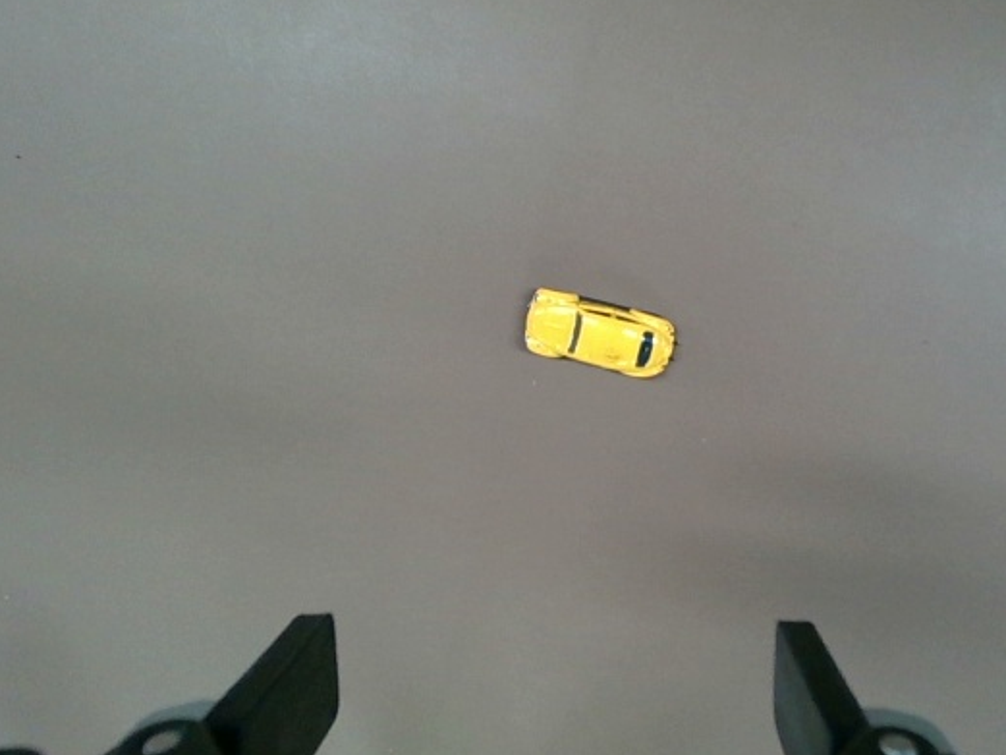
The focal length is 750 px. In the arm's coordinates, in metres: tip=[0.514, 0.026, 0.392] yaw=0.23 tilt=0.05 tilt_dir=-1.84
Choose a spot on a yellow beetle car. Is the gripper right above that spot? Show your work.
Yellow beetle car: at (599, 333)
Where the gripper would land: (604, 364)
Error right in the picture ~ -0.002 m
Error up in the picture ~ 0.022 m
Picture right, in the arm's axes = (cos(yaw), sin(yaw)) = (cos(0.23), sin(0.23)) = (0.974, 0.228)
Picture up, in the arm's axes = (-sin(yaw), cos(yaw)) = (-0.228, 0.974)
Move = error right * picture right + error up * picture up = -0.002 * (0.974, 0.228) + 0.022 * (-0.228, 0.974) = (-0.007, 0.021) m
New position = tip + move = (0.514, 0.026) + (-0.007, 0.021) = (0.507, 0.047) m
Length of the move = sqrt((-0.007)**2 + 0.021**2) = 0.022 m
Lined up (within 0.02 m)? 0.022 >= 0.02, so no
